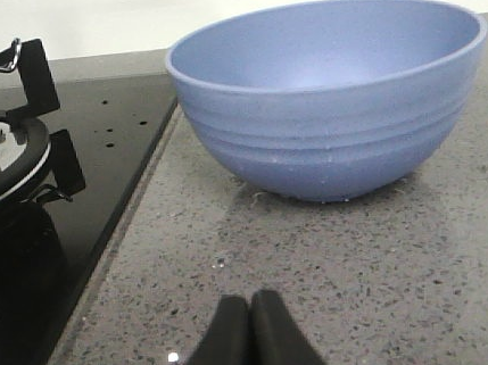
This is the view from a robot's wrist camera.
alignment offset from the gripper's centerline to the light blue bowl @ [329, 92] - right 2.9 centimetres, up 3.0 centimetres
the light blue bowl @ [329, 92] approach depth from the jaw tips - 10.3 centimetres
